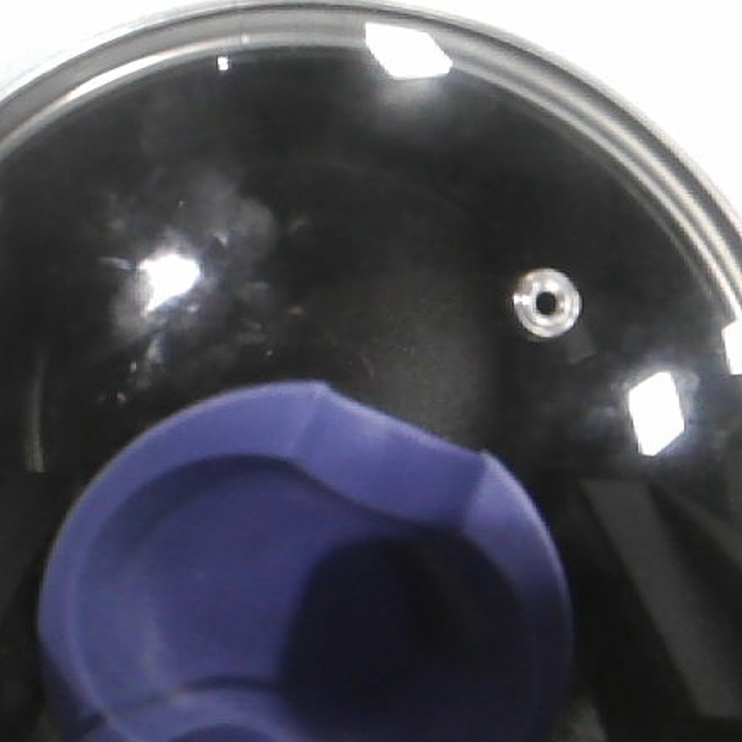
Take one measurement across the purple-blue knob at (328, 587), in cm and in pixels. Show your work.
Real size ≈ 5.3 cm
Opposite edges: (41, 587), (567, 587)
Size in the image = 567 - 41 = 526 px
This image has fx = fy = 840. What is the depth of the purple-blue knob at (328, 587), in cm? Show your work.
Distance = focal length * real size / size in the image = 840 * 5.3 / 526 = 8.5 cm
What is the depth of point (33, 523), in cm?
9.6
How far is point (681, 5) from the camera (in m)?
0.210
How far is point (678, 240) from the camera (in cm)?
16.5
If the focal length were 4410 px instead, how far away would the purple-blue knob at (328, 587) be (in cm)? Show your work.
Distance = focal length * real size / size in the image = 4410 * 5.3 / 526 = 44.4 cm
